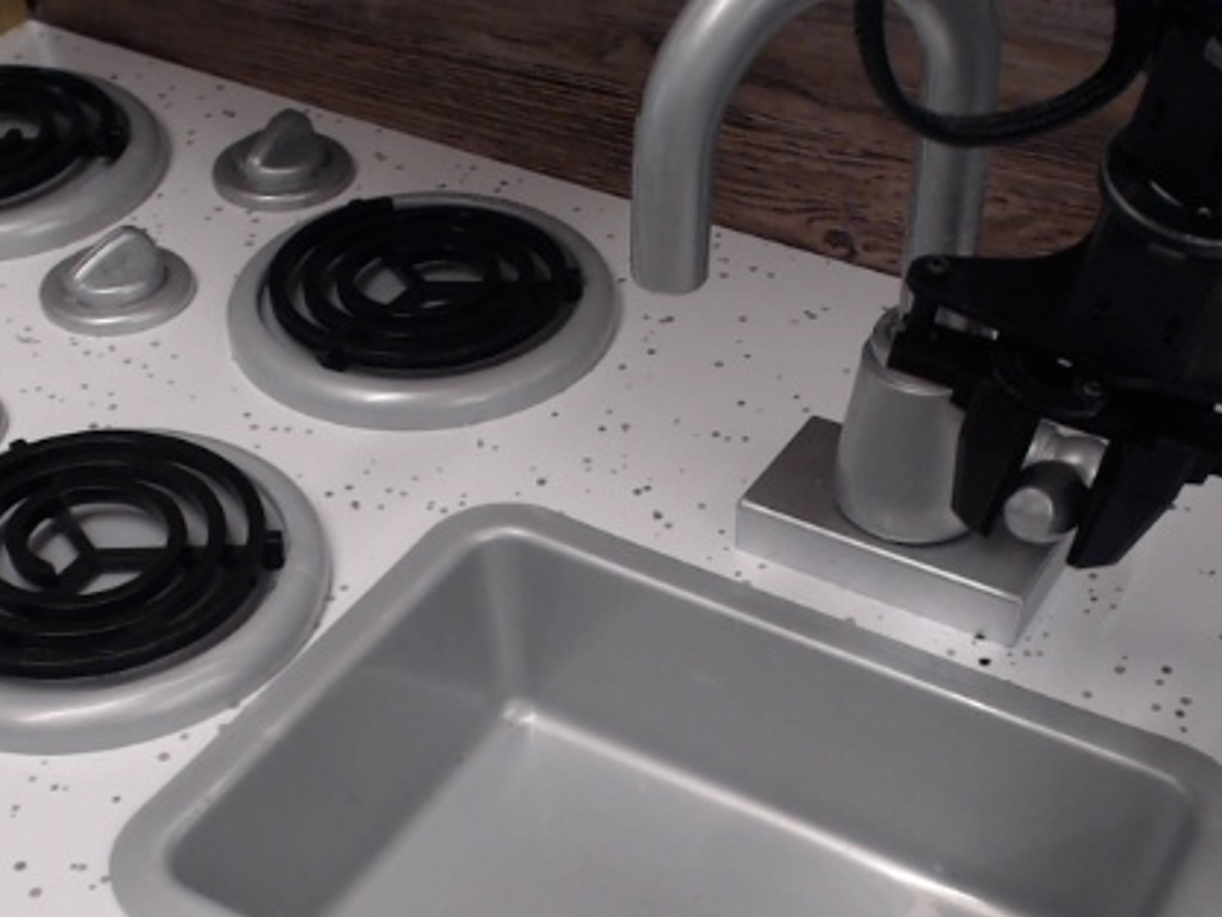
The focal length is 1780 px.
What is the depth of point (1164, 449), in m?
0.414
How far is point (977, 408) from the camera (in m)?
0.423
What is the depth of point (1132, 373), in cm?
40.2
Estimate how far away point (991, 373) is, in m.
0.418
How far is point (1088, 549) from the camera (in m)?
0.451
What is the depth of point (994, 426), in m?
0.424
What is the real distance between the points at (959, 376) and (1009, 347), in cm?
1.5
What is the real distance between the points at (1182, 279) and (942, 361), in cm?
6.4
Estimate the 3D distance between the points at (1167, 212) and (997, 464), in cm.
8.4
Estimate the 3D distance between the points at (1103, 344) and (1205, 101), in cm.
6.4
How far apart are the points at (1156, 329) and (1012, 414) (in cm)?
4.0
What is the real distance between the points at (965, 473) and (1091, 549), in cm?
3.8
